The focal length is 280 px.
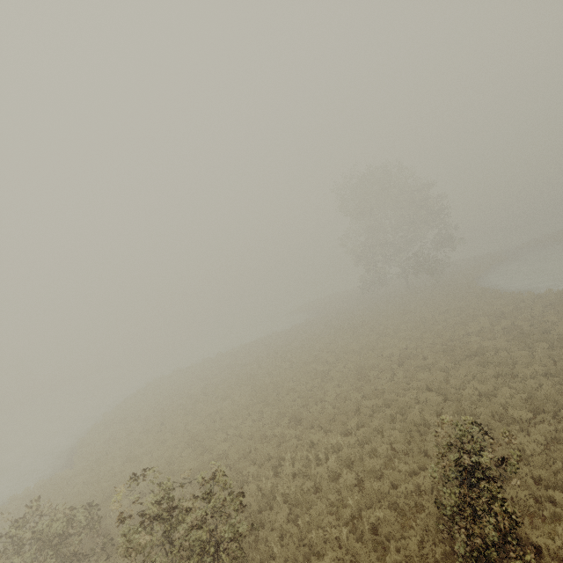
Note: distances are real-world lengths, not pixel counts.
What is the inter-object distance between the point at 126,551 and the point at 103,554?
5.93 m

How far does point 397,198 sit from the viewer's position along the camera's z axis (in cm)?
3494

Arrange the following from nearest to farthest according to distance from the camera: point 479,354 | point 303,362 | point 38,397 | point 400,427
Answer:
point 400,427, point 479,354, point 303,362, point 38,397

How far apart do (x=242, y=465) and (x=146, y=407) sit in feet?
50.1

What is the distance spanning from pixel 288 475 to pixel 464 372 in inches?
390

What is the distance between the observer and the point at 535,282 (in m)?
26.4

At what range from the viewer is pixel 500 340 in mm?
15891

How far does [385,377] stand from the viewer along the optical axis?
1623 cm

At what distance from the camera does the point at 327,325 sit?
33.0 meters

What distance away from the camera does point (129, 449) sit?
17688 mm

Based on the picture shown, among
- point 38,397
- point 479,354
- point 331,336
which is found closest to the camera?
point 479,354

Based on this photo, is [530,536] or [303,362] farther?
[303,362]

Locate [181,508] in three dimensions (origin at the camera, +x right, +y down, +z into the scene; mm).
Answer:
(-2540, 5784, 7160)

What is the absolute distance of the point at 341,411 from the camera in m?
14.5

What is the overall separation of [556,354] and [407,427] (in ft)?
28.6

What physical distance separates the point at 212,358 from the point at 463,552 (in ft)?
106

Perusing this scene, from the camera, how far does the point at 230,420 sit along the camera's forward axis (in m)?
17.4

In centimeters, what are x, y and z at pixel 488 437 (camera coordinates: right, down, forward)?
(438, 330, 595)

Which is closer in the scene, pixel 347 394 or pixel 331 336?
pixel 347 394

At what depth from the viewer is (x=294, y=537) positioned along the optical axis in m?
8.41

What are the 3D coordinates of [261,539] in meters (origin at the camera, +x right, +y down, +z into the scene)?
(-0.62, 8.11, 8.84)

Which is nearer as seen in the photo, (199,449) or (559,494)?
(559,494)
